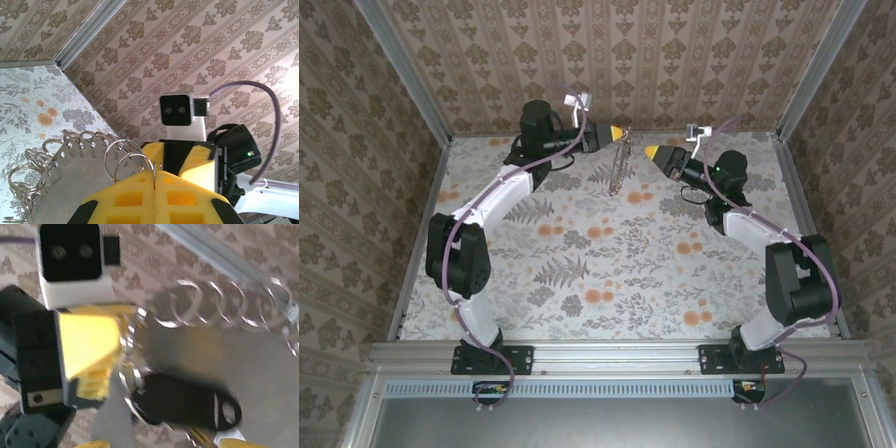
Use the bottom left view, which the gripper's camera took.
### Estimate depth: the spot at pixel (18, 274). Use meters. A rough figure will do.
0.76 m.

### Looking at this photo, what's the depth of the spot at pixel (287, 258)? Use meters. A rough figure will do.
0.68 m.

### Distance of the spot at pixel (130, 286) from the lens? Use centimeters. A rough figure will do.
80 cm.

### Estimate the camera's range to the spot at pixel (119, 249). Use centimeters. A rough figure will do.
24 cm.

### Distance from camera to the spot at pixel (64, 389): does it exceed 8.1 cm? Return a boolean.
True

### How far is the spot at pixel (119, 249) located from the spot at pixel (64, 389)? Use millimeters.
117 mm.

